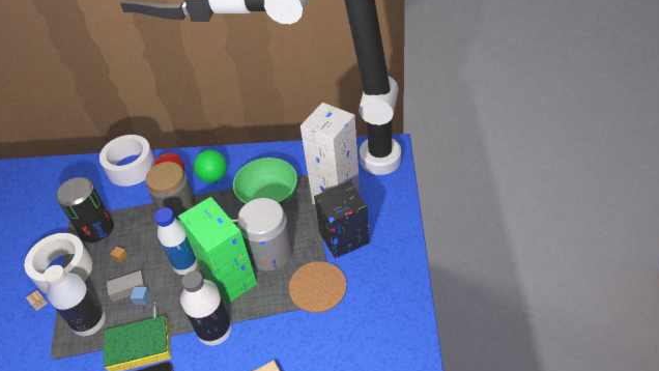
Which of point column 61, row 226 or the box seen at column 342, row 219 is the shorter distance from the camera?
The box seen at column 342, row 219.

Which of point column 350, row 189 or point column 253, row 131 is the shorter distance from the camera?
Point column 350, row 189.

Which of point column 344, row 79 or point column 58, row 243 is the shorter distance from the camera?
Point column 58, row 243.

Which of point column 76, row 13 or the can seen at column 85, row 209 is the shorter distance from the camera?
The can seen at column 85, row 209.

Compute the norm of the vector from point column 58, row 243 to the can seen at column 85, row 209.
9.2cm.

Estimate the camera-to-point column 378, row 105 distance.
112.0cm.

